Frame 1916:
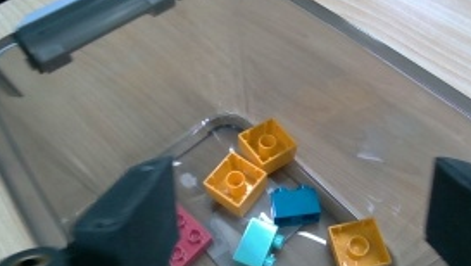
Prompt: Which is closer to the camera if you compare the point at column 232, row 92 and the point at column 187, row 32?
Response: point at column 187, row 32

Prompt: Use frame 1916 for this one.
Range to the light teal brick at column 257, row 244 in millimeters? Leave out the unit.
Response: 236

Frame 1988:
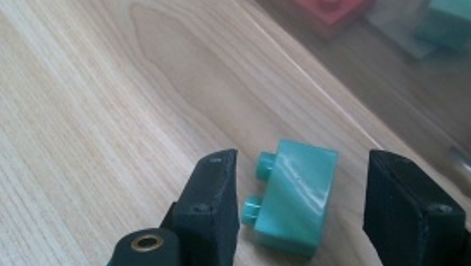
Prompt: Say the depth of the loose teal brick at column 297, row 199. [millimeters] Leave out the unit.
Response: 109

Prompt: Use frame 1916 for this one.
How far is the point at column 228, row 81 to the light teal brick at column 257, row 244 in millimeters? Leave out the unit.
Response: 131

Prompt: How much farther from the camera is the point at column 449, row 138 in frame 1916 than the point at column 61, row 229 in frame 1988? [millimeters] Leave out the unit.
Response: 34

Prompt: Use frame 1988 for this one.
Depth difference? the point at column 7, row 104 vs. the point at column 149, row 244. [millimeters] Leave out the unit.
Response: 88

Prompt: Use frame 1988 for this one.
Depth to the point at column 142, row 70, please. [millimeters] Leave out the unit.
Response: 160

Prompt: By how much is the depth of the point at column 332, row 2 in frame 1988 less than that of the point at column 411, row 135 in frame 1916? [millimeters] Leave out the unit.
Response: 36

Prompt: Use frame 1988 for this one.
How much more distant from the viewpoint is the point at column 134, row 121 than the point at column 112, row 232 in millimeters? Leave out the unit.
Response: 21

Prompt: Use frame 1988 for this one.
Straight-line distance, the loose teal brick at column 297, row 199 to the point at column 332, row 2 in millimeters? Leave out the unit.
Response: 81

